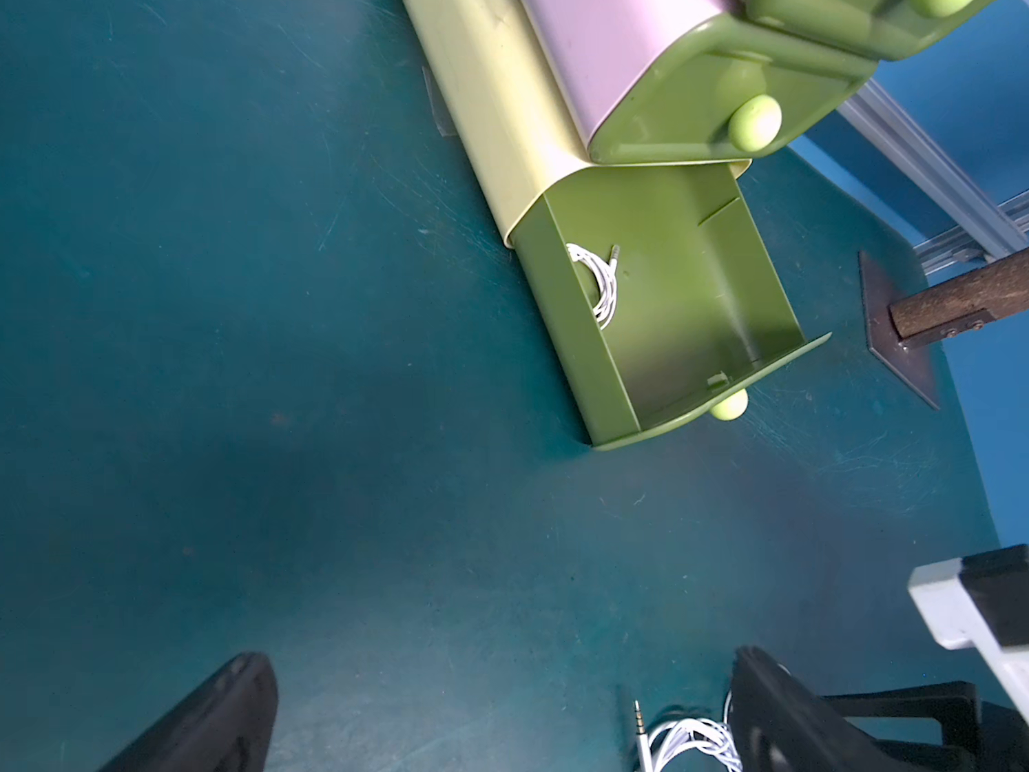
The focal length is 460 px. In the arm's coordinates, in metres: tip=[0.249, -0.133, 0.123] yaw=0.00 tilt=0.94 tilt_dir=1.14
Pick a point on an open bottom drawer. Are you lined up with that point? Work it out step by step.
Open bottom drawer: at (695, 289)
Going straight down, the gripper lands at: (368, 604)
Error right in the image ≈ 0.222 m
Error up in the image ≈ 0.193 m
Image right, in the arm's axes = (cos(yaw), sin(yaw)) = (cos(0.00), sin(0.00)) = (1.000, 0.000)
Image up, in the arm's axes = (-sin(yaw), cos(yaw)) = (0.000, 1.000)
Move = error right × image right + error up × image up = 0.222 × (1.000, 0.000) + 0.193 × (0.000, 1.000) = (0.222, 0.193) m
Target = tip + move = (0.249, -0.133) + (0.222, 0.193) = (0.471, 0.060) m
Distance to move = √(0.222² + 0.193²) = 0.294 m
Lined up (within 0.02 m)? 0.294 ≥ 0.02, so no
